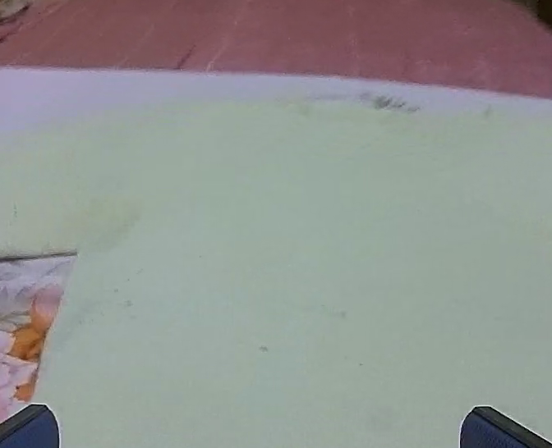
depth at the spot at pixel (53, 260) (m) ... 0.32
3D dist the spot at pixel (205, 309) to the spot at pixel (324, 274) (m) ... 0.06
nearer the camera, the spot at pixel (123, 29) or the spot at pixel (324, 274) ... spot at pixel (324, 274)
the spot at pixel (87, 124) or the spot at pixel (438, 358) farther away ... spot at pixel (87, 124)
